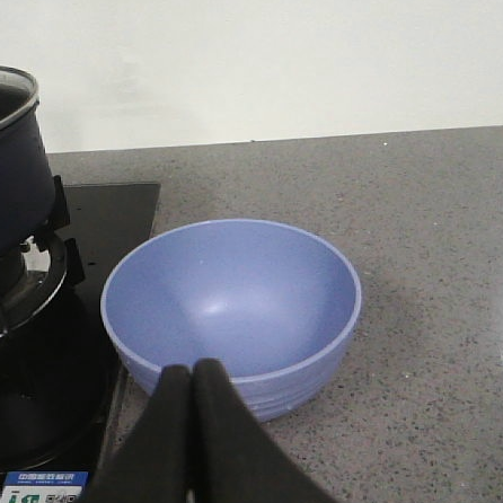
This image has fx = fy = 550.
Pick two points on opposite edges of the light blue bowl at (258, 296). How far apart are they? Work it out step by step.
Real size ~ 14.7 cm
Opposite edges: (106, 282), (348, 340)
Size in pixels = sqrt((348 - 106)**2 + (340 - 282)**2) = 249 px
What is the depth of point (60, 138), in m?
0.679
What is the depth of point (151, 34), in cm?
60.2
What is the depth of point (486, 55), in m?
0.600
